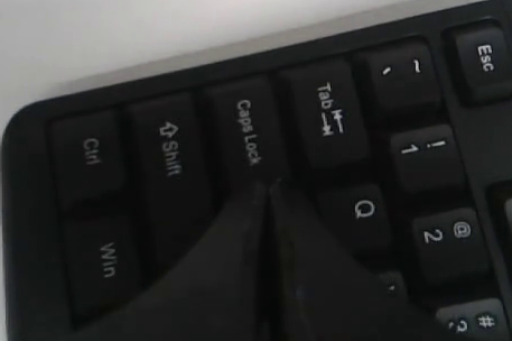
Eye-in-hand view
[request] To center the gripper on the keyboard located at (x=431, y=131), go left or right?
[reply] Right
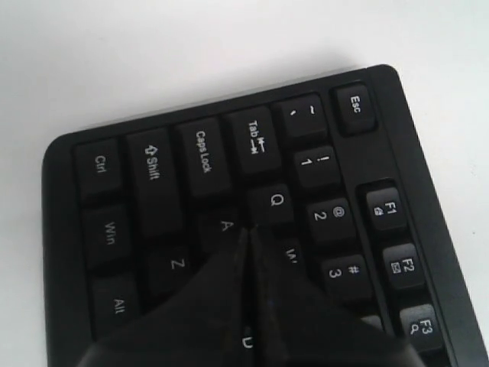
[request] To center the gripper on the keyboard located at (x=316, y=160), go left or right?
[reply] Right
